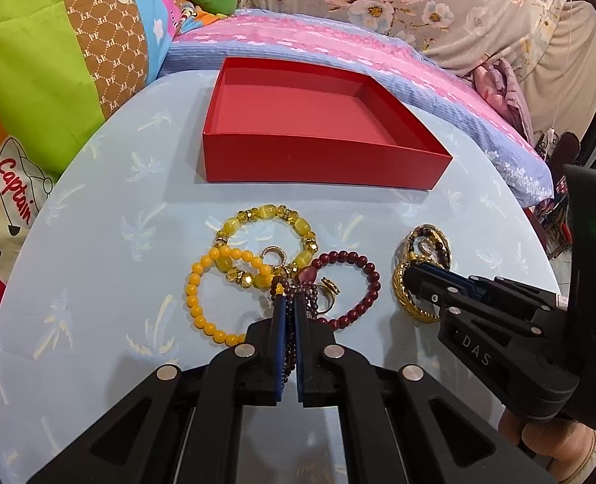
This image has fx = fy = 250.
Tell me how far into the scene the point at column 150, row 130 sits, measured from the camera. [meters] 0.233
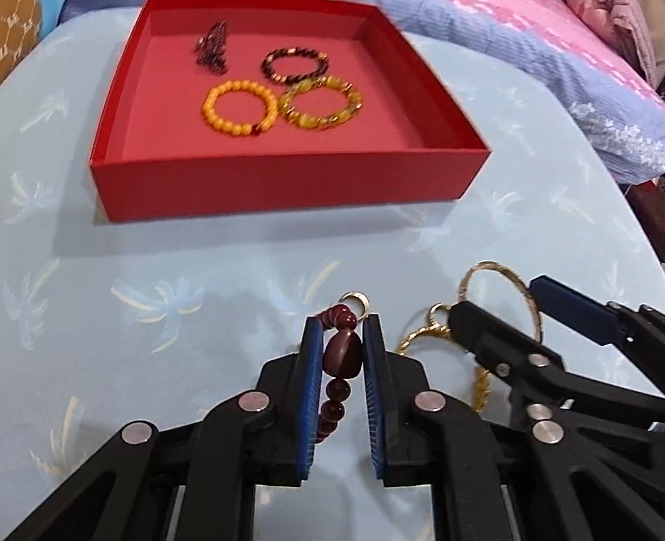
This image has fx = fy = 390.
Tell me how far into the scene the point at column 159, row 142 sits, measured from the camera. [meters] 0.236
